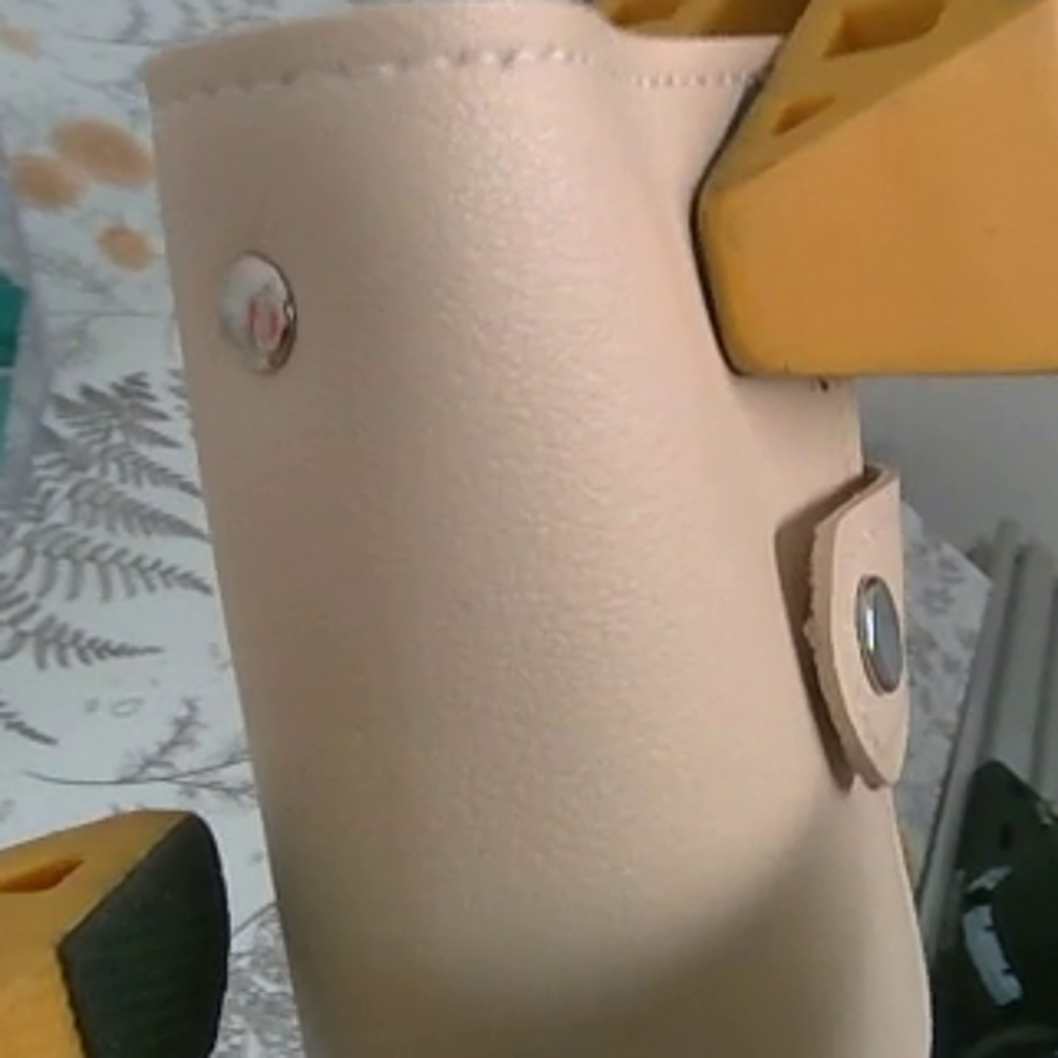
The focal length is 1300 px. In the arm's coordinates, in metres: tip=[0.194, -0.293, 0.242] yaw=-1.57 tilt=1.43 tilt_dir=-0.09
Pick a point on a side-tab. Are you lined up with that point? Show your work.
Side-tab: pixel (861, 644)
Spot straight below the gripper: (661, 869)
Error right in the picture ≈ 0.011 m
Error up in the picture ≈ 0.018 m
Picture right, in the arm's axes = (cos(yaw), sin(yaw)) = (cos(-1.57), sin(-1.57)) = (0.001, -1.000)
Picture up, in the arm's axes = (-sin(yaw), cos(yaw)) = (1.000, 0.001)
Move = error right × picture right + error up × picture up = 0.011 × (0.001, -1.000) + 0.018 × (1.000, 0.001) = (0.018, -0.011) m
Target = tip + move = (0.194, -0.293) + (0.018, -0.011) = (0.212, -0.304) m
Distance to move = √(0.018² + (-0.011)²) = 0.021 m
Lined up (within 0.02 m)? 0.021 ≥ 0.02, so no
